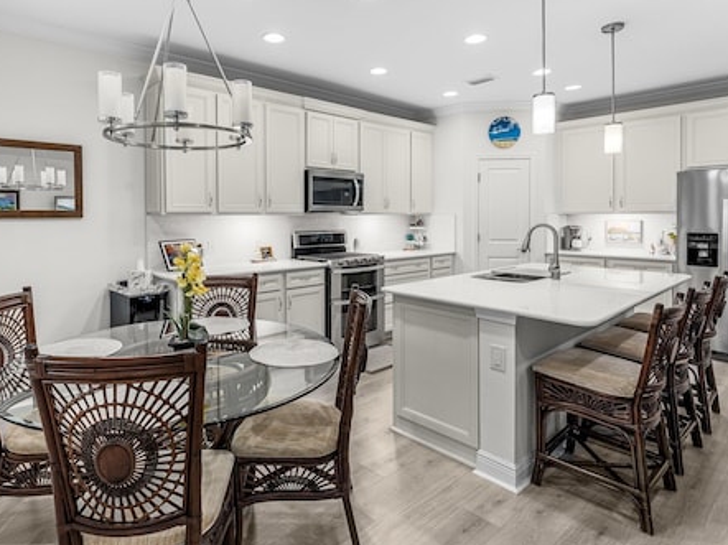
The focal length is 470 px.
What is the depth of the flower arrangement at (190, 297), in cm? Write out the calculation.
Edges: (189, 243), (190, 338)
True size ~ 38.6 cm
Size in the image = sqrt((190 - 189)**2 + (338 - 243)**2) = 95 px
Distance from the camera = focal length * true size / size in the image = 470 * 38.6 / 95 = 191.0 cm
